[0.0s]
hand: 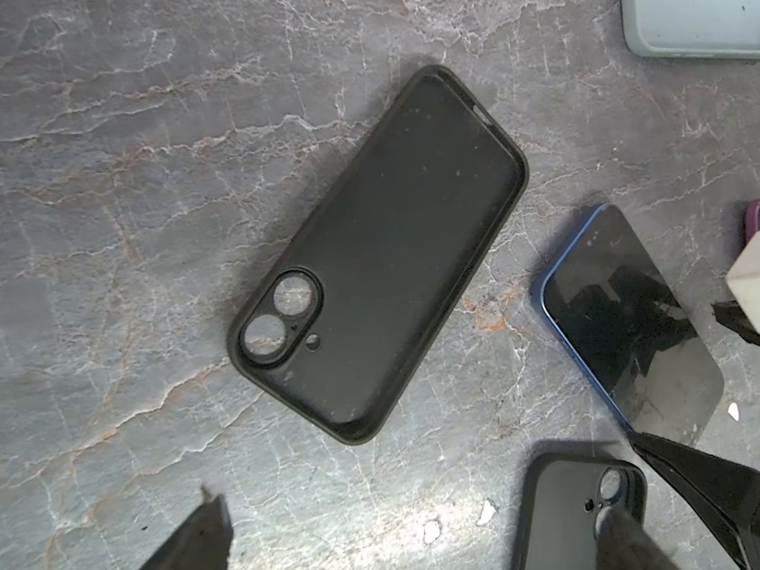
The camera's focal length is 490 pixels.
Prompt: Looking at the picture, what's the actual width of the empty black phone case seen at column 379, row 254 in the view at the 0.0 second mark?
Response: 0.077 meters

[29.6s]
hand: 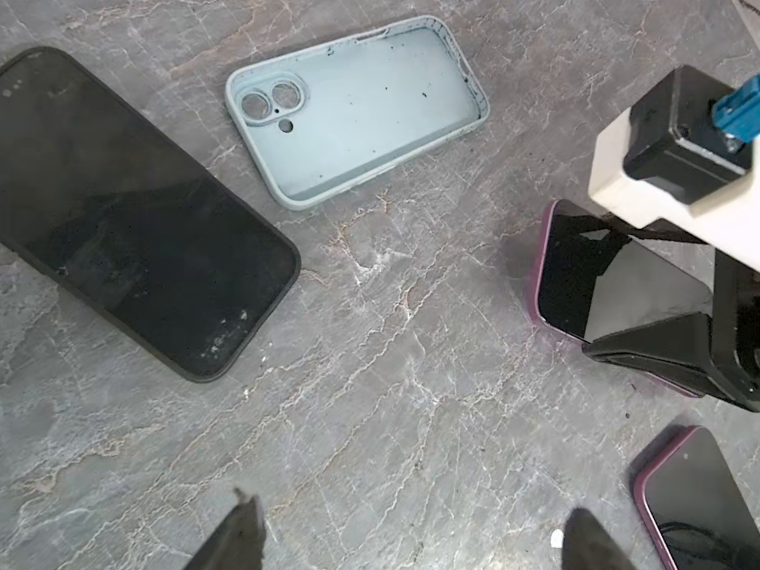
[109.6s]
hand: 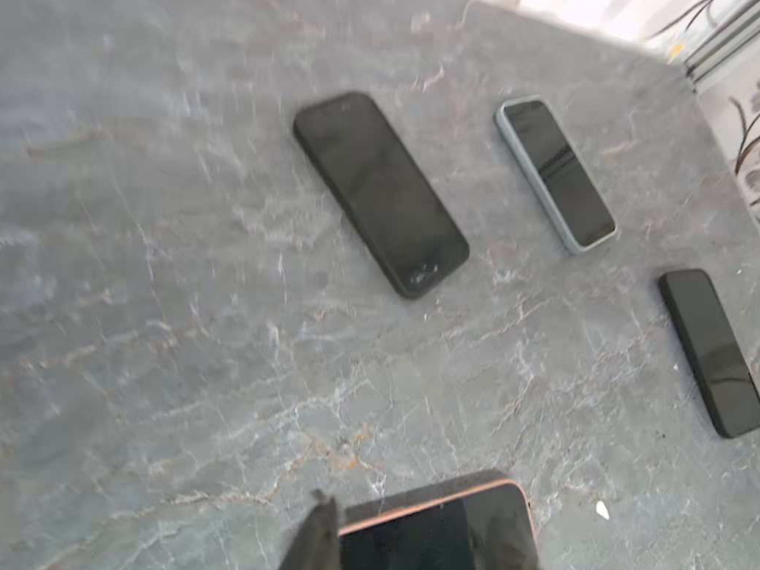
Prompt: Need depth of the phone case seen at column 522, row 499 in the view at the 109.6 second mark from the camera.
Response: 0.323 meters

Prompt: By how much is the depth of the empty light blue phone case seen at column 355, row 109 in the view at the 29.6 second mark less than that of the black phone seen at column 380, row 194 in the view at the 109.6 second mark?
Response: 0.074 meters

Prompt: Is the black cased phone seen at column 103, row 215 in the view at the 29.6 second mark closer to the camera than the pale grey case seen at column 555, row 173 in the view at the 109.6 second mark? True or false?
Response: true

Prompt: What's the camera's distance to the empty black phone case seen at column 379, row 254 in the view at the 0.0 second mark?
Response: 0.216 meters

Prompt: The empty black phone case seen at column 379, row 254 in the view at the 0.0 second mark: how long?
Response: 0.155 meters

